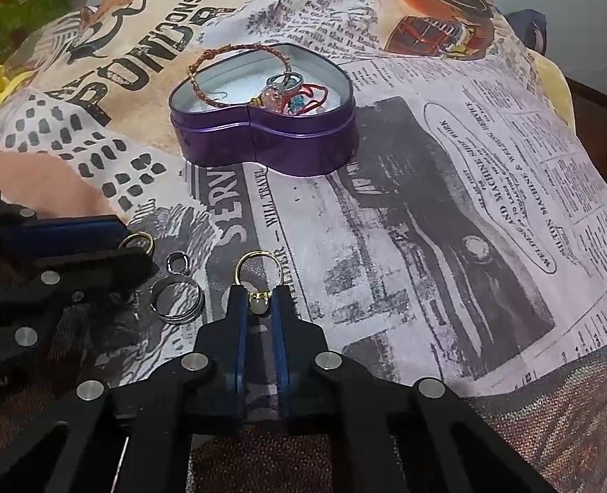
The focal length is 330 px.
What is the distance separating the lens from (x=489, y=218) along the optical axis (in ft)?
0.498

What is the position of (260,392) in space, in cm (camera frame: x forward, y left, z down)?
(10.3, 1.3, 4.9)

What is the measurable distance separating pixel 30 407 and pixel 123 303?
0.198 ft

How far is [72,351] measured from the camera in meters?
0.102

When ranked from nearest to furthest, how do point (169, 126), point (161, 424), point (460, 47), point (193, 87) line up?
point (161, 424)
point (193, 87)
point (169, 126)
point (460, 47)

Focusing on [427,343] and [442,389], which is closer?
[442,389]

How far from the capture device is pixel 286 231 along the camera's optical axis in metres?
0.142

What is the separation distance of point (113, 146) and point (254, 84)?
94mm

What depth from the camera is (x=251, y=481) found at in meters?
0.084

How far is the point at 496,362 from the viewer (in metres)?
0.104

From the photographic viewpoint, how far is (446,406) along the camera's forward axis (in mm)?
67

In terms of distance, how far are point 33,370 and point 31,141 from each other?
162mm

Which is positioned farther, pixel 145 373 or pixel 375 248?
pixel 375 248

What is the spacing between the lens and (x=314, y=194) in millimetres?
155

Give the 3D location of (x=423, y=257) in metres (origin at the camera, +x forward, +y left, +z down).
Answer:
(0.132, -0.050, 0.005)

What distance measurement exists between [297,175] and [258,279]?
0.203ft

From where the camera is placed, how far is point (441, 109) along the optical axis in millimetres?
196

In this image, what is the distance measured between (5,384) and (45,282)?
0.040m

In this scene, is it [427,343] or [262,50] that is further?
[262,50]

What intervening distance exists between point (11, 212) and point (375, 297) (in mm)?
152

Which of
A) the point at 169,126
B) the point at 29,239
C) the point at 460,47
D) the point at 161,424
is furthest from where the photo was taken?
the point at 460,47

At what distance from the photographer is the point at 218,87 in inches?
7.01

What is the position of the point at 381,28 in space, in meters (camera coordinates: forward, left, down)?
(0.260, -0.082, -0.200)
